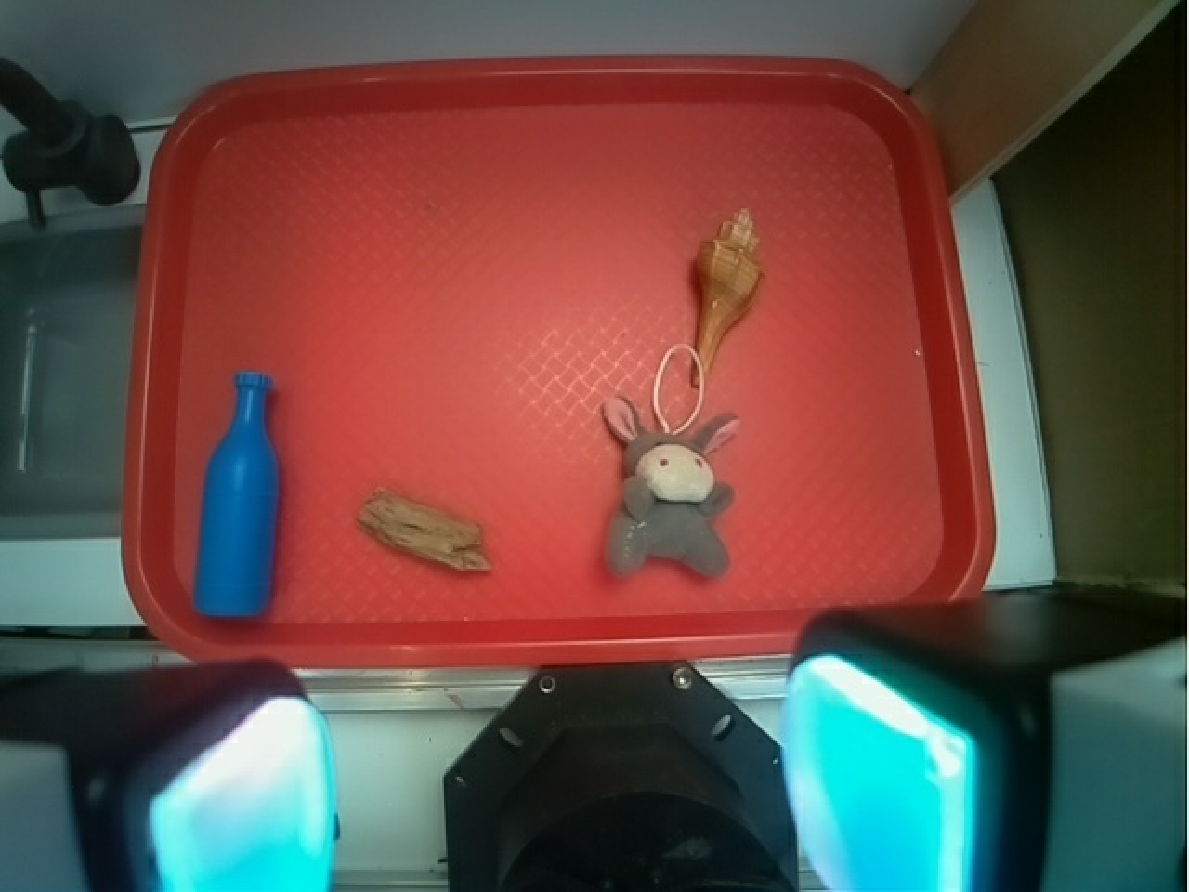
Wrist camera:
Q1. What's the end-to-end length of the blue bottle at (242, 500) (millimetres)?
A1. Approximately 114 millimetres

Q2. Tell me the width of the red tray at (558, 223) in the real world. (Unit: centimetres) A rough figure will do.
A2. Approximately 43 centimetres

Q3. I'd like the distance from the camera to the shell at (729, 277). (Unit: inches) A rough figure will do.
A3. Approximately 12 inches

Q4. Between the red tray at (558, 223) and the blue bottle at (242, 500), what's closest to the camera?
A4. The blue bottle

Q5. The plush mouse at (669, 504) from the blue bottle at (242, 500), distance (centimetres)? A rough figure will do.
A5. Approximately 19 centimetres

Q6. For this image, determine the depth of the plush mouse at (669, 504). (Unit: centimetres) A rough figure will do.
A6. Approximately 28 centimetres

